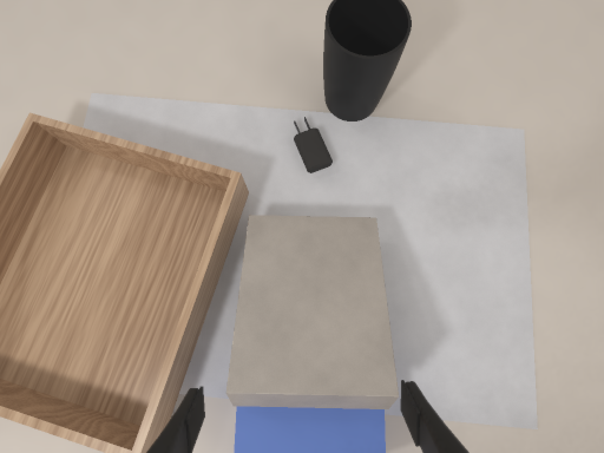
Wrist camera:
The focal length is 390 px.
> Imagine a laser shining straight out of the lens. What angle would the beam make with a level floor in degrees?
77 degrees
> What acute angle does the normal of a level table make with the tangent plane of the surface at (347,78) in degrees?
2 degrees
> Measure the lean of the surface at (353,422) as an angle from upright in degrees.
90 degrees
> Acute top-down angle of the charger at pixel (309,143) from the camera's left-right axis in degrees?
68 degrees
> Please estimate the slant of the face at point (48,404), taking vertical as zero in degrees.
0 degrees
